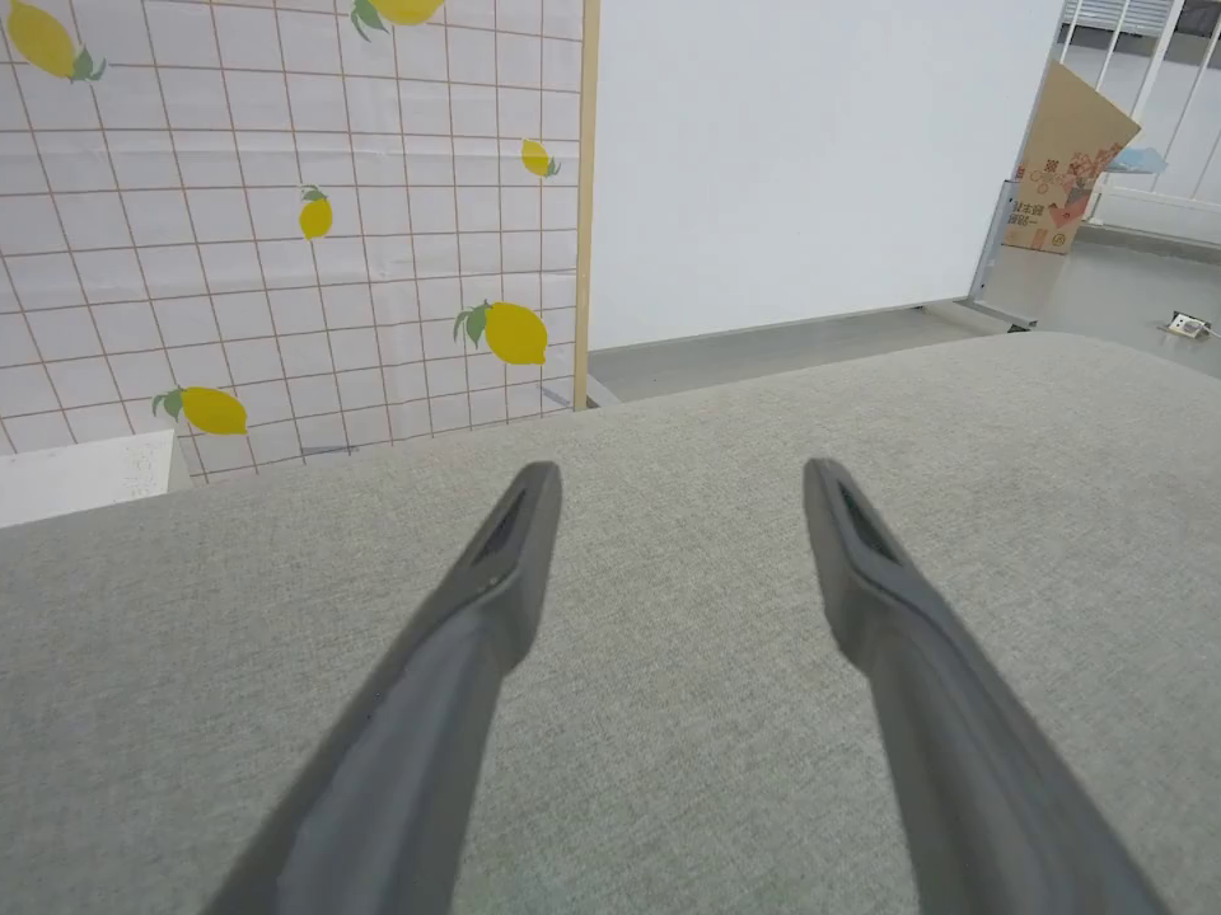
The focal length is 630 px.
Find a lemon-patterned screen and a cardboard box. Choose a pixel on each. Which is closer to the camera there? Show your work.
Lemon-patterned screen: pixel (160, 192), depth ≈ 49.6 cm
Cardboard box: pixel (1065, 167), depth ≈ 209.5 cm
Comparison: 49.6 < 209.5
Closer to the camera: lemon-patterned screen
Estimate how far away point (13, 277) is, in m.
0.47
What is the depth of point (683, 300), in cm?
100.3
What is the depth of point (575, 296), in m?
0.72
